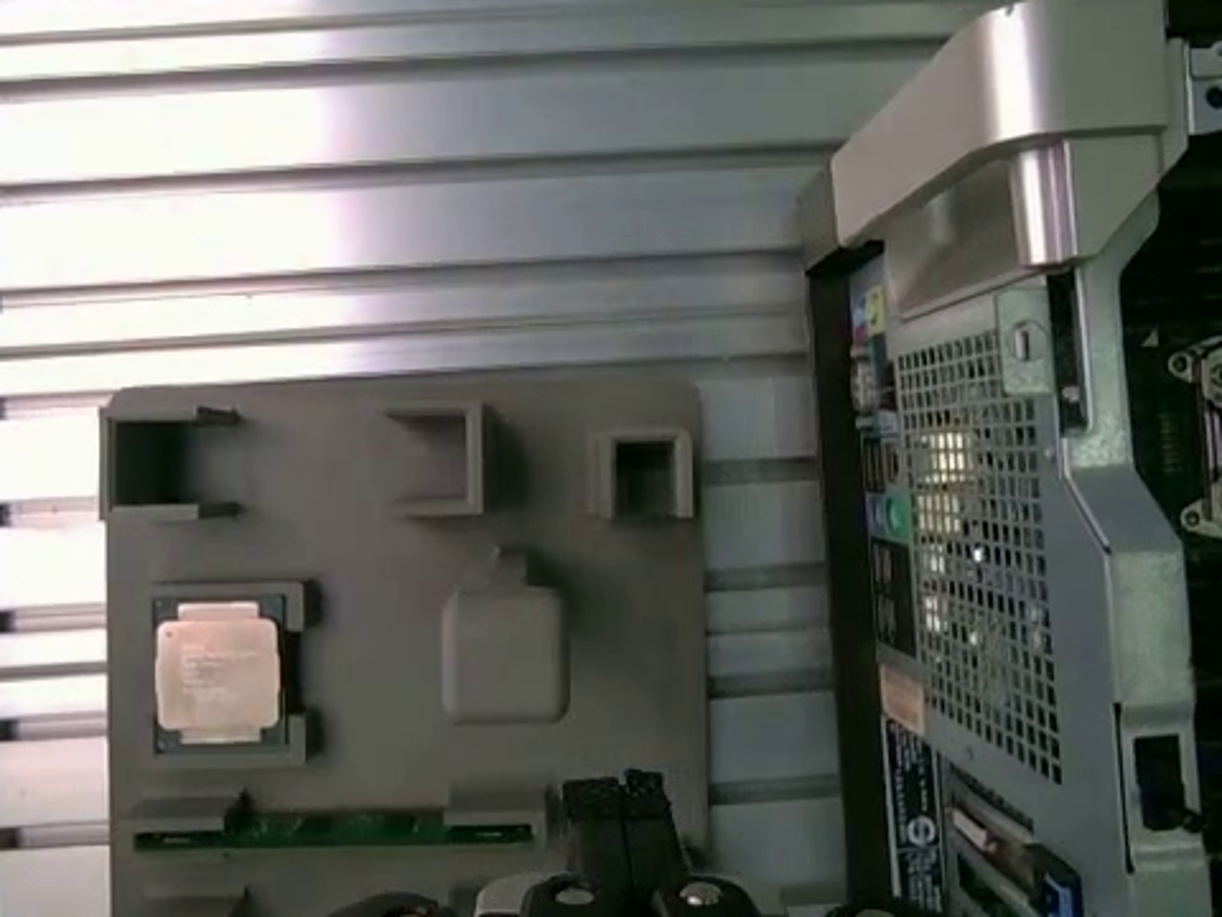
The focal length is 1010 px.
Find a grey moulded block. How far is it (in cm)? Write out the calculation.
Position in the image: (642, 469)
Endpoints: (589, 475), (693, 475)
Span in the image = 693 - 589 = 104 px
True span ≈ 3.4 cm
Depth = focal length * true span / span in the image = 1010 * 3.4 / 104 = 33.0 cm
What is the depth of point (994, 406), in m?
0.26
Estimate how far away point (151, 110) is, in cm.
38.0
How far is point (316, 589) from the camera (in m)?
0.37
